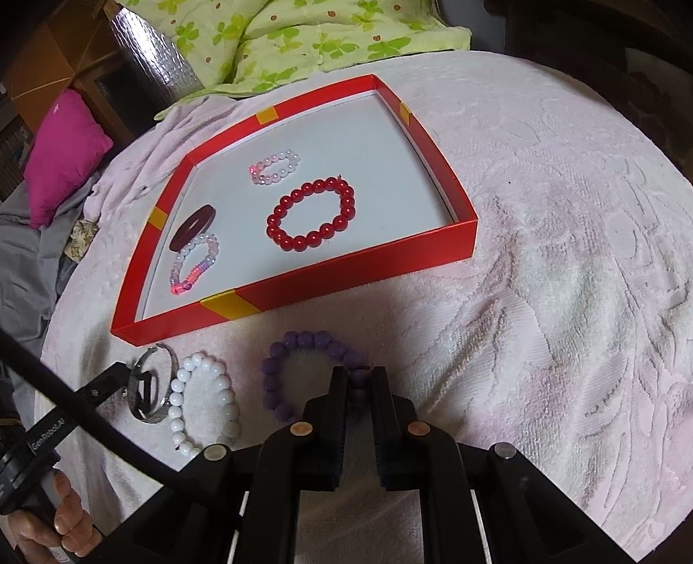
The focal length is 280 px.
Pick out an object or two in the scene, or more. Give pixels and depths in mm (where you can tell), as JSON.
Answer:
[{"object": "white-pink bead bracelet", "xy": [194, 266]}, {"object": "magenta cushion", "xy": [64, 154]}, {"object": "red tray", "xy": [351, 272], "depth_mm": 140}, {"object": "green floral quilt", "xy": [283, 31]}, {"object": "red bead bracelet", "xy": [313, 220]}, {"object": "purple bead bracelet", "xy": [306, 345]}]

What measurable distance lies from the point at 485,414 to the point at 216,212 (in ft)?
0.835

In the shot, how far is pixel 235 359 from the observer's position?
15.1cm

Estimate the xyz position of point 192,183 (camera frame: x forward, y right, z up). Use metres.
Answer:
(0.297, -0.192, 0.126)

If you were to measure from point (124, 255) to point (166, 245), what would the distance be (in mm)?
134

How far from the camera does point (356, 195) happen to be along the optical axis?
0.612 feet

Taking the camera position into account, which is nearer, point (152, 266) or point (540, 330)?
point (540, 330)

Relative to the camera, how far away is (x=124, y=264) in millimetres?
280

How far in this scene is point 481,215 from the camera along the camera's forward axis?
16.0cm

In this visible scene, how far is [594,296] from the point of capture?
108 mm

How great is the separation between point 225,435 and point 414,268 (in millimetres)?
139

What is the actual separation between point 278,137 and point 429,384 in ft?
0.945

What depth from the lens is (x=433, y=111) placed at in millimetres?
242

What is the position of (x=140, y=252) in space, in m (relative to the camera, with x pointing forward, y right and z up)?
(0.216, -0.200, 0.032)

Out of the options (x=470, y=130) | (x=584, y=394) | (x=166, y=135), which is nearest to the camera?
(x=584, y=394)

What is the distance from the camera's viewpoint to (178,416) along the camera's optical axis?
0.467 ft

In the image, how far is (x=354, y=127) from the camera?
0.793 ft

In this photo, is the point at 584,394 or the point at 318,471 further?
the point at 584,394
